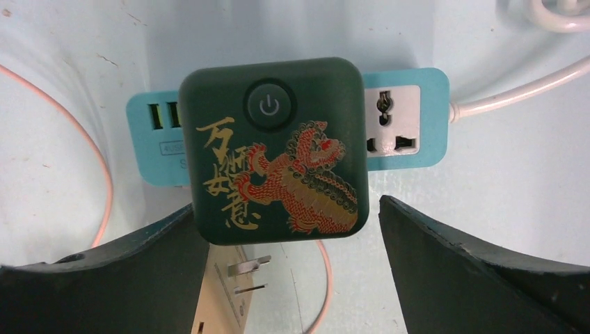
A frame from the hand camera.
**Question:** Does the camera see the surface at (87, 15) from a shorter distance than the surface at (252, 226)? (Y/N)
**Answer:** N

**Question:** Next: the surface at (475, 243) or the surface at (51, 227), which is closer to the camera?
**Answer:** the surface at (475, 243)

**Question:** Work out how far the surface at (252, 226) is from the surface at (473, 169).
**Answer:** ~151 mm

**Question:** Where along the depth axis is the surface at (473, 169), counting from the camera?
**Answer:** ~182 mm

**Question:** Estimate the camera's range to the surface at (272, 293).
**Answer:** ~206 mm

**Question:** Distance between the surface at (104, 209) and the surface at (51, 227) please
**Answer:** ~39 mm

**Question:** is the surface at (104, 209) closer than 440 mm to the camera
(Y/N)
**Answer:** Y

